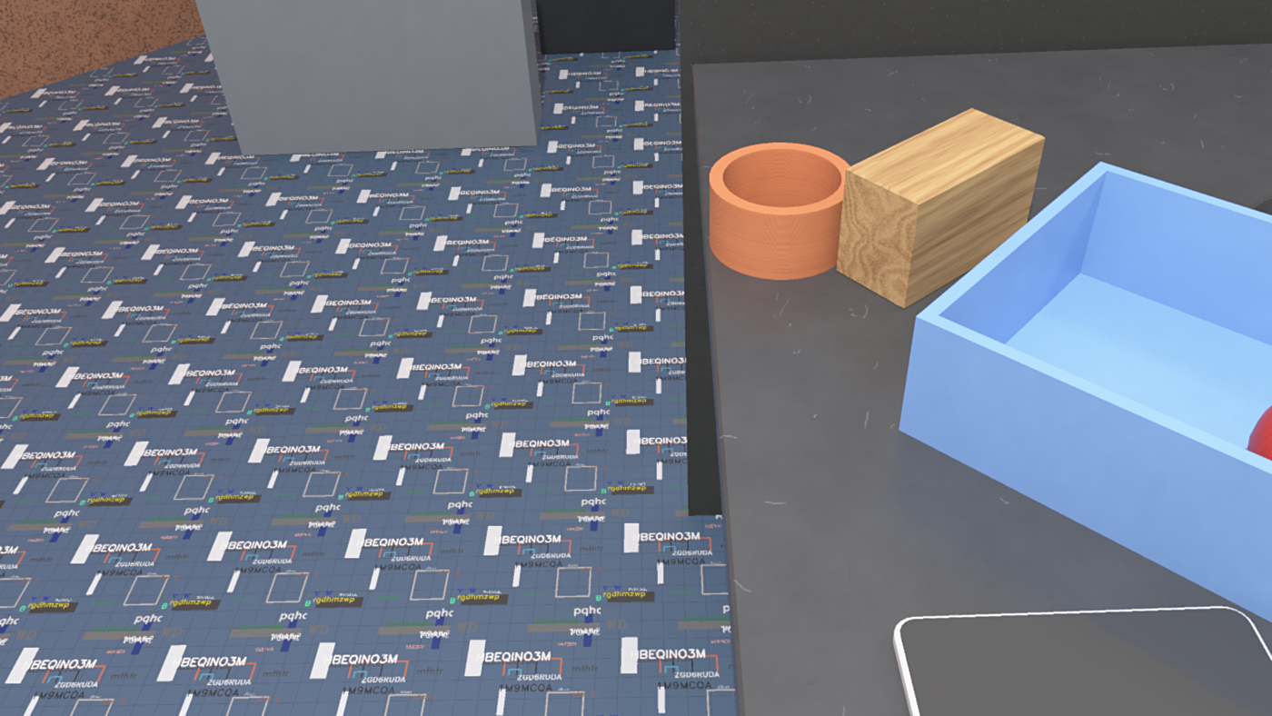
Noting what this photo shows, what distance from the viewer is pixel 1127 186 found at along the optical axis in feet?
2.021

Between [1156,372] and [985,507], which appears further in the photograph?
[1156,372]

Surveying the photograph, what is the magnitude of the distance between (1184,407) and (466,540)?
3.071ft

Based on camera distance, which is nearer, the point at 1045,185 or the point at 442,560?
the point at 1045,185

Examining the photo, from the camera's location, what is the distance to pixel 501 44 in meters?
2.002

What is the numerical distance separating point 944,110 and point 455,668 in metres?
0.777

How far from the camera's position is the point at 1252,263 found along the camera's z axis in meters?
0.587

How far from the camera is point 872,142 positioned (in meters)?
0.816

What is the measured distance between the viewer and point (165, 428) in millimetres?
1518

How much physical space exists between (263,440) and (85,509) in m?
0.237

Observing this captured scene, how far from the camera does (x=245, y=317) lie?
5.647 ft

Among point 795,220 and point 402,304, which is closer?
point 795,220

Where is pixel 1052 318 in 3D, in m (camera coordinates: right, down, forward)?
(0.246, -0.023, 0.630)

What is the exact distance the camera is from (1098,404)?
0.469 m

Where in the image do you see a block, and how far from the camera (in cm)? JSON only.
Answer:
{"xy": [936, 204], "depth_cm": 61.3}

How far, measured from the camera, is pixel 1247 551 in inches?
17.84

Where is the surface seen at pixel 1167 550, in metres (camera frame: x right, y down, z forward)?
(0.240, 0.087, 0.481)

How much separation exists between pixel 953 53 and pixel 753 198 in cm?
34.6
